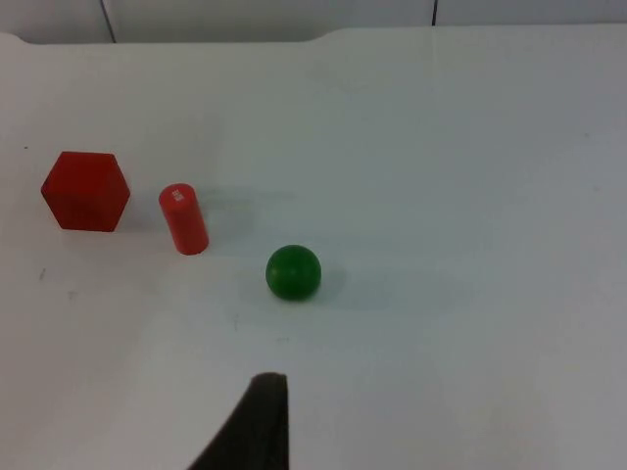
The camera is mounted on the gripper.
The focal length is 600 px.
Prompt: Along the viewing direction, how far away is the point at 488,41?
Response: 27.6 in from the camera.

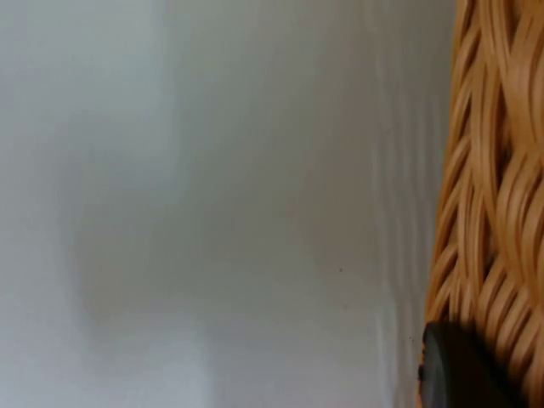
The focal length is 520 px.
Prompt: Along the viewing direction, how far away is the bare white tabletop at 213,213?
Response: 5.3 in from the camera.

